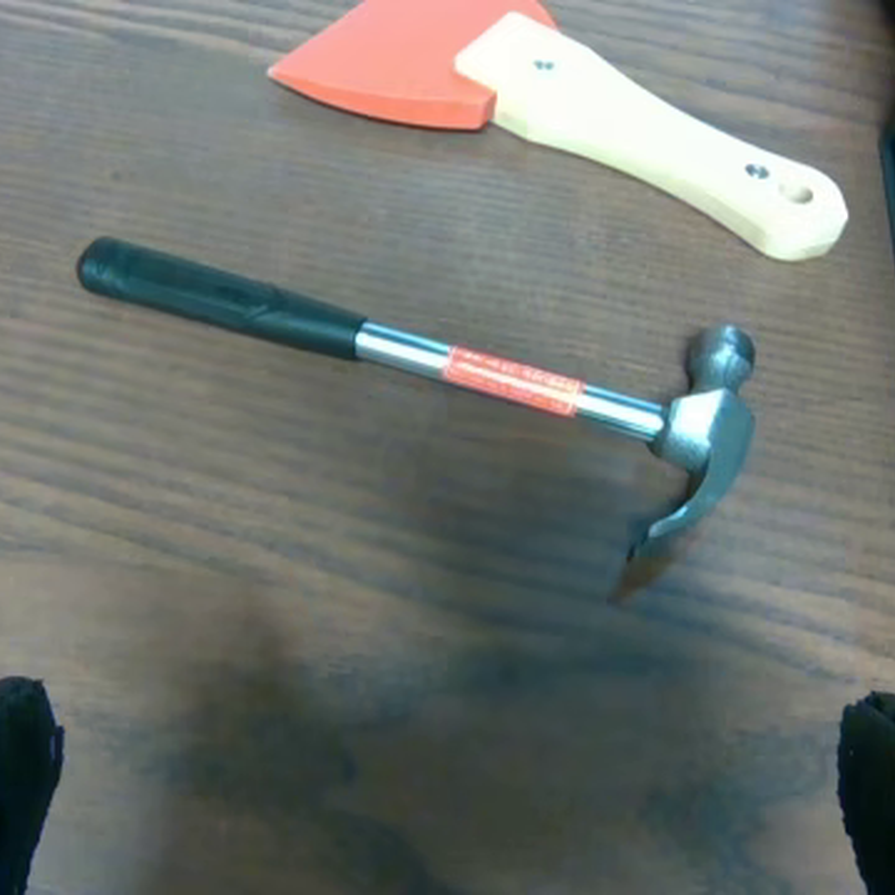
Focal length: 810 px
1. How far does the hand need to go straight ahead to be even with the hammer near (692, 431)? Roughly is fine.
Approximately 0.11m
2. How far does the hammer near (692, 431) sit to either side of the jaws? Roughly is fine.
Right by 0.06m
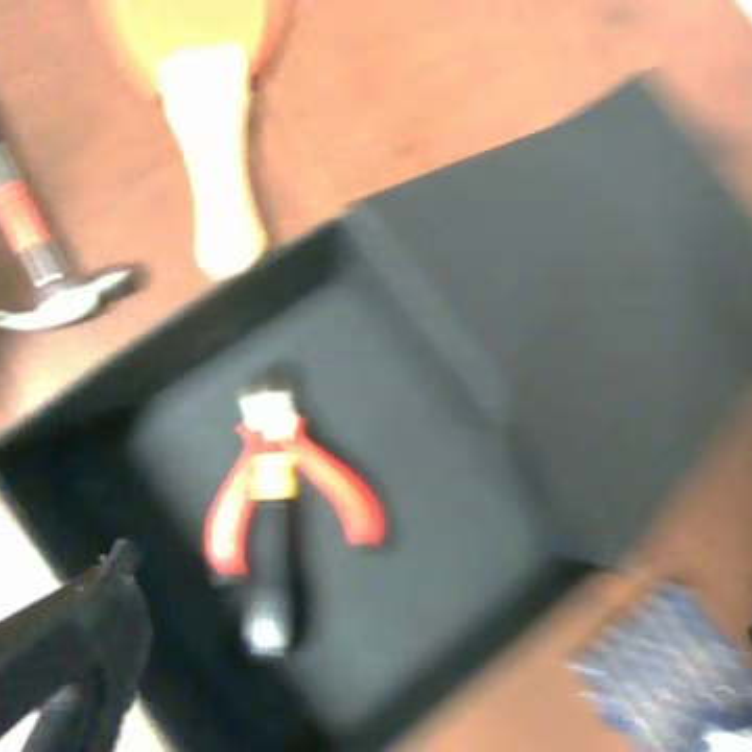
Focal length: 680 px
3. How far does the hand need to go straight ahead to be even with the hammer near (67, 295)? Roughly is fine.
Approximately 0.26m
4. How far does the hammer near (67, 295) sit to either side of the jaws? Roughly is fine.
Left by 0.20m
